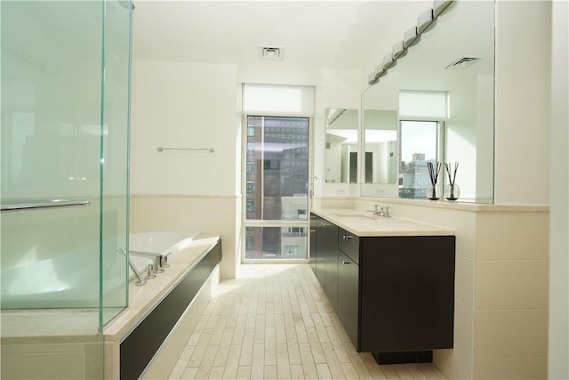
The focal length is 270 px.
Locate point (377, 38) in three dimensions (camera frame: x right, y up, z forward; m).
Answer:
(0.88, 1.43, 2.54)

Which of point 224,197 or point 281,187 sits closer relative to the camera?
point 224,197

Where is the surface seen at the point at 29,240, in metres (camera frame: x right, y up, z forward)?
(-0.89, -0.18, 0.94)

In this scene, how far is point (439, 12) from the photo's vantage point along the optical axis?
174 centimetres

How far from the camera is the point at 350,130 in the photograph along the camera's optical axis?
3.14 metres

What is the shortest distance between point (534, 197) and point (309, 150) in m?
2.73

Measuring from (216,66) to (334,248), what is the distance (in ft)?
8.06

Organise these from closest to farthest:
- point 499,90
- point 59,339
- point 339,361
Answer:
point 59,339, point 499,90, point 339,361

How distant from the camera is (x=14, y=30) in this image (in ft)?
3.07

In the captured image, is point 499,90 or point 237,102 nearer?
point 499,90

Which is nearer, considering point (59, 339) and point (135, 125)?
point (59, 339)

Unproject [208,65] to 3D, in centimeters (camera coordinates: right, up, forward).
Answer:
(-88, 143, 309)

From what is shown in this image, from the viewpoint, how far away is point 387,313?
142 centimetres

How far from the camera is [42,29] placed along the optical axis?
3.29 feet

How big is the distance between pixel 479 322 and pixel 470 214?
524mm

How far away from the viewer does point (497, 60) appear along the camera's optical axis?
132cm

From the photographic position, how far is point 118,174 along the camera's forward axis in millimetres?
1060

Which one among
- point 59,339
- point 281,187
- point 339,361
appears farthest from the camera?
point 281,187

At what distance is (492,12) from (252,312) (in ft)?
8.11

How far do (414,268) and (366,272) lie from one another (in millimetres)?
263

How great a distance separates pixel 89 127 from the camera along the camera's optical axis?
955mm

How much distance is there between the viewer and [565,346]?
1.26ft

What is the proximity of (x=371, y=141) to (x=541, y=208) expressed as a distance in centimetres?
168
